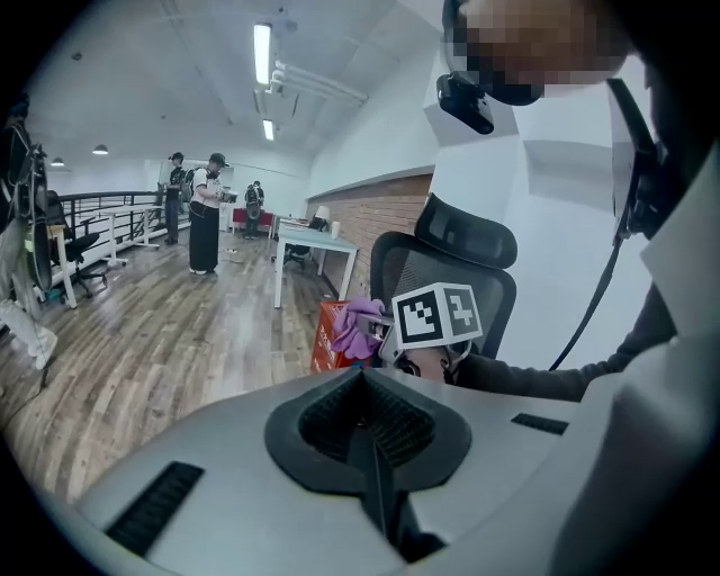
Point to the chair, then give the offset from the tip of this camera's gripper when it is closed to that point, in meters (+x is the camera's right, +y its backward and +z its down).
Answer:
(446,276), offset (0.245, -0.352, -0.079)

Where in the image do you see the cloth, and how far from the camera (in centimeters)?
(350,345), 32.5 centimeters

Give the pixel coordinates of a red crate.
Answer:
(329, 335)

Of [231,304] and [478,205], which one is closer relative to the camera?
[478,205]

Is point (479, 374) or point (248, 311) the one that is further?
point (248, 311)

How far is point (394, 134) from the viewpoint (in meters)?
1.129

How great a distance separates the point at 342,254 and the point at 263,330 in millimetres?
1274

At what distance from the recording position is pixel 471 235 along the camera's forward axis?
456mm

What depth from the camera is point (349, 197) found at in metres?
2.151

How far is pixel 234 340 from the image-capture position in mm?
1092

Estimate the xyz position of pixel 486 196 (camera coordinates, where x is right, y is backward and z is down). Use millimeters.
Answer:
(479, -507, -334)

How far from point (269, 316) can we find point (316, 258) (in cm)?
195.9

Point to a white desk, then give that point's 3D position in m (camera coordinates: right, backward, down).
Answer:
(318, 240), at (-0.392, -1.604, -0.440)

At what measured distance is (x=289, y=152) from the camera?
3.885m

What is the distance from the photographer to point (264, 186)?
13.374ft

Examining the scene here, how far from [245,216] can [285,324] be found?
4.312 meters

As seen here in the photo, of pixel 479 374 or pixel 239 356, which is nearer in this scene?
pixel 479 374

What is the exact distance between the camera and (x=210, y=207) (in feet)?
5.008

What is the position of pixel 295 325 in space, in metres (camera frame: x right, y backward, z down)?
(-0.591, -1.496, 0.377)

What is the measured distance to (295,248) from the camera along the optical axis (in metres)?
2.885

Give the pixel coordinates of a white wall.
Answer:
(539, 192)

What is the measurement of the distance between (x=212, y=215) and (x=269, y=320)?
150.8cm
